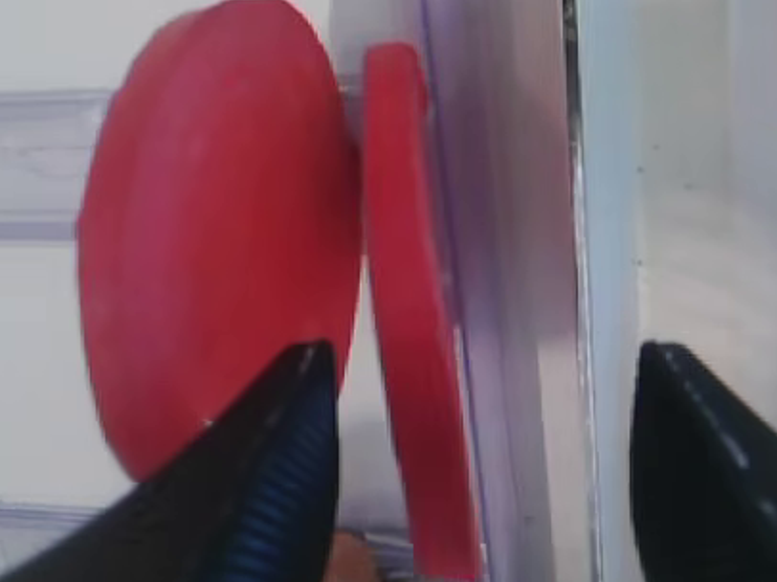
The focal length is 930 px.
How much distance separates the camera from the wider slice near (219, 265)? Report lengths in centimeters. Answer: 12.8 centimeters
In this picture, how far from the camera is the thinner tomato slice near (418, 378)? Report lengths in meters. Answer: 0.117 meters
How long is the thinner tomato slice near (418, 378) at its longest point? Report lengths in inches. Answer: 3.0 inches
